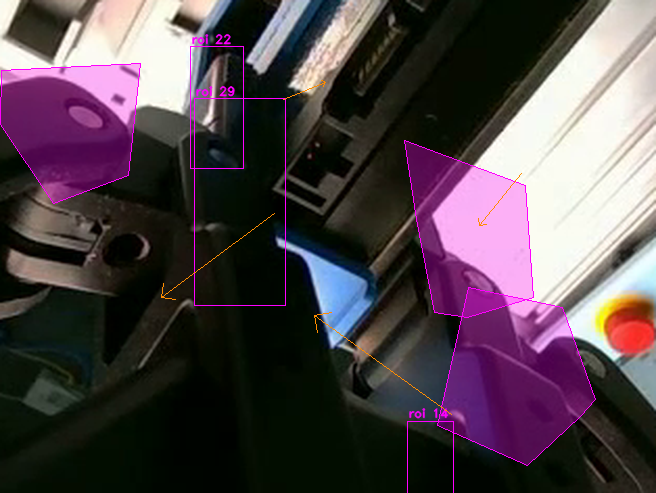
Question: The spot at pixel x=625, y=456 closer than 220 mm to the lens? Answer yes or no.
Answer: yes

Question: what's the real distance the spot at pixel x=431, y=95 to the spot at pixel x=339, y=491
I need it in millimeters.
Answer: It's about 66 mm.

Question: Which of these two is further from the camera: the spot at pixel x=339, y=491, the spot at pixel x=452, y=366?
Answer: I think the spot at pixel x=452, y=366.

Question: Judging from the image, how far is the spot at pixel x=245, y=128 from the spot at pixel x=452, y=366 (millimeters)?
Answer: I'd say 53 mm.

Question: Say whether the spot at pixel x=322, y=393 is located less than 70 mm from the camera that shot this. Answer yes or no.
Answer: no

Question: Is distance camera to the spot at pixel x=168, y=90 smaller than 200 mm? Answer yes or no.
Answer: no

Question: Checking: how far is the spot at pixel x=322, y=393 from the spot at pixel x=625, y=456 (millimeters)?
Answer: It comes to 52 mm.

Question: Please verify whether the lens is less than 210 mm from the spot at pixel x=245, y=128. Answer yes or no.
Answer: yes

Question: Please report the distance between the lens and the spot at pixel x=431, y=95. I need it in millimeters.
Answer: Somewhere near 122 mm.

